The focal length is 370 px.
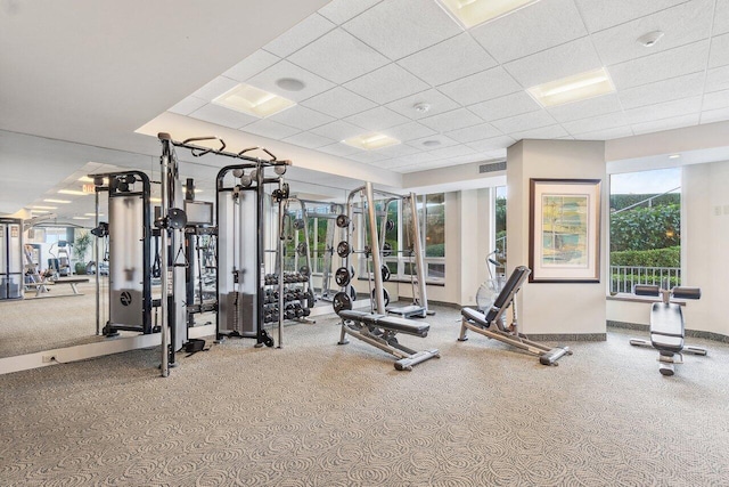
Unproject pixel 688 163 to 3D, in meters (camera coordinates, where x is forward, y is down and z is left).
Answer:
(5.22, -1.12, -4.54)

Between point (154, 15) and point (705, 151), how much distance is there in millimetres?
5980

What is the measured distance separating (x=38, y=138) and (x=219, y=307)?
2698 millimetres

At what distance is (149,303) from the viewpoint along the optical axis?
469cm

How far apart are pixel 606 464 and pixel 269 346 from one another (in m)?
3.70

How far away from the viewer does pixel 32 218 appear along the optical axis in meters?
4.12

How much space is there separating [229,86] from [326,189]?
3.55m

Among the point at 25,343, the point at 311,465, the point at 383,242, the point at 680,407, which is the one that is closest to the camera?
the point at 311,465

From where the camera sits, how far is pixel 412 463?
223cm

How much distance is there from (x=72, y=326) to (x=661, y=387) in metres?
6.38

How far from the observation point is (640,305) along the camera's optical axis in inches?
231

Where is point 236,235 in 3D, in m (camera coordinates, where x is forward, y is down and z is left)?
(4.98, -0.11, 1.71)

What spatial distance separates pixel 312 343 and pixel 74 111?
11.8 ft

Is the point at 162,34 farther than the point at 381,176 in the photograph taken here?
No

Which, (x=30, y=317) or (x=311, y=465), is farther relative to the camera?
(x=30, y=317)

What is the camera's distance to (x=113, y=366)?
13.2ft

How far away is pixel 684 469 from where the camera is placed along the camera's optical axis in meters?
2.19

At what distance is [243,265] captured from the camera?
495 centimetres

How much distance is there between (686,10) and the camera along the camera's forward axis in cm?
243

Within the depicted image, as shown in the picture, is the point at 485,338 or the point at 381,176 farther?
the point at 381,176

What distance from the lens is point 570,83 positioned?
3807 mm

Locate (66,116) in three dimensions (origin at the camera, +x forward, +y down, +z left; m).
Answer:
(3.50, -1.19, 2.80)

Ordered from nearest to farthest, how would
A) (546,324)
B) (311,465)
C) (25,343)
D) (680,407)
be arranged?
1. (311,465)
2. (680,407)
3. (25,343)
4. (546,324)
